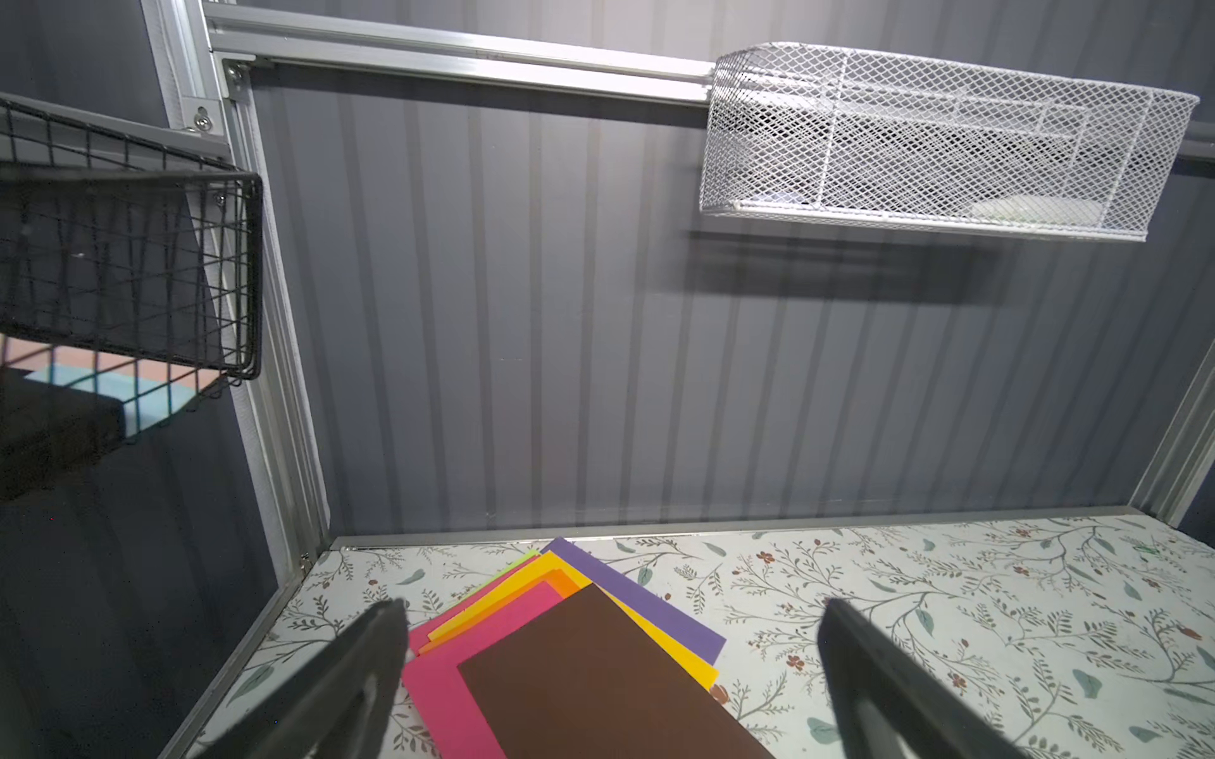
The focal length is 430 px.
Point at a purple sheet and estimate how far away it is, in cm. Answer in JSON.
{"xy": [702, 641], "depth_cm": 39.5}
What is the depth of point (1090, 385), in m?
0.586
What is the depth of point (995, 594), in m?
0.463
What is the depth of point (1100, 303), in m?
0.546
